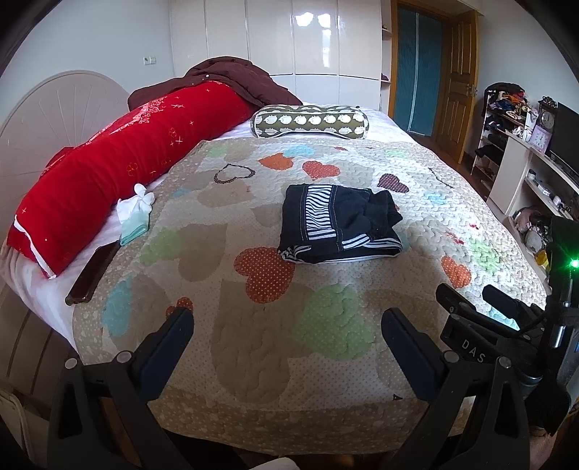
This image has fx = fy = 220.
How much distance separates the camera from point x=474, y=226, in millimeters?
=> Around 324 mm.
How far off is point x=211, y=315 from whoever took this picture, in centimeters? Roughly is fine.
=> Around 24 cm.
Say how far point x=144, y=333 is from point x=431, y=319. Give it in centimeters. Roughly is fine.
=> Around 35 cm.
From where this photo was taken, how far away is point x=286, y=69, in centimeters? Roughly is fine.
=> Around 160 cm.
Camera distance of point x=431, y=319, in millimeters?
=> Around 214 mm.
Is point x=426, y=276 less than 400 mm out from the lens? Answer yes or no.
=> Yes.
